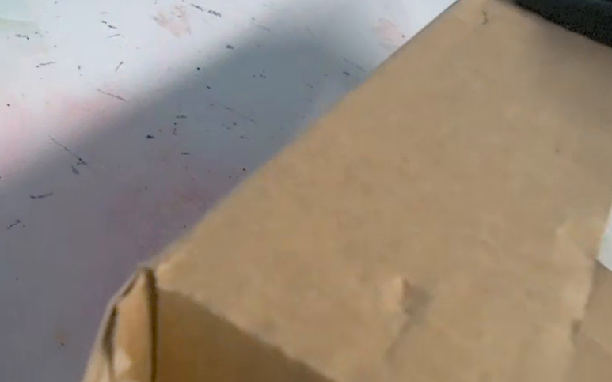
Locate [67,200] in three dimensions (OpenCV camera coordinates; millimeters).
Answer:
(-112, 5, 240)

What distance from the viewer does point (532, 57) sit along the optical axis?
0.139 metres

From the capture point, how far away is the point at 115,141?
0.906 ft

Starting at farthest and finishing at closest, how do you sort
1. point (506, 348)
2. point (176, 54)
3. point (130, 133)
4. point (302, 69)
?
point (302, 69)
point (176, 54)
point (130, 133)
point (506, 348)

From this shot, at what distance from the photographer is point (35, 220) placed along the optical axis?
22.7 centimetres

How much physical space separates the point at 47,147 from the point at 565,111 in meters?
0.224

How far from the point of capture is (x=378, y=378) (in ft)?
0.197

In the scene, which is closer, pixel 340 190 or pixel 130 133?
pixel 340 190

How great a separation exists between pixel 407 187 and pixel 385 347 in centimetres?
3.1

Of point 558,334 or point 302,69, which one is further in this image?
point 302,69

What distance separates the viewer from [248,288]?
0.065 meters

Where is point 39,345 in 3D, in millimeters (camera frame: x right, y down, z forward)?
(-105, 56, 193)

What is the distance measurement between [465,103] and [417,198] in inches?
1.41

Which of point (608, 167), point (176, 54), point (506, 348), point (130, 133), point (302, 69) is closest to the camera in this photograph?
point (506, 348)

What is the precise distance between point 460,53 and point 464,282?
0.236 feet

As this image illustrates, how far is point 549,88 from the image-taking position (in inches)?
5.06

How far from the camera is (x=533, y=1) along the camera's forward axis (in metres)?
0.162

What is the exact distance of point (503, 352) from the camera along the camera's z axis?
6.6cm

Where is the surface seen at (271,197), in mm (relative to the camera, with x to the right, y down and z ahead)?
(-6, 2, 79)

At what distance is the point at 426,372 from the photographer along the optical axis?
0.062 metres

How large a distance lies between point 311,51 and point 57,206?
0.768 ft

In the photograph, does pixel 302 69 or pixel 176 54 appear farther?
pixel 302 69
